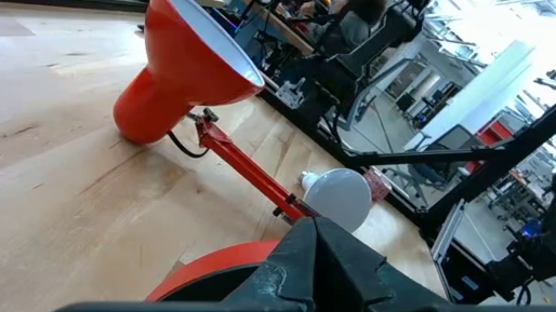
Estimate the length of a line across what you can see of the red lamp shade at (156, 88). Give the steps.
Real size ~ 13.7 cm
Endpoints: (119, 126), (219, 26)
Size in the image = sqrt((219 - 119)**2 + (126 - 26)**2) = 141 px
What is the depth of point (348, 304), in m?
0.070
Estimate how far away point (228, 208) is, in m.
0.370
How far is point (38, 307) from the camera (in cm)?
19.0
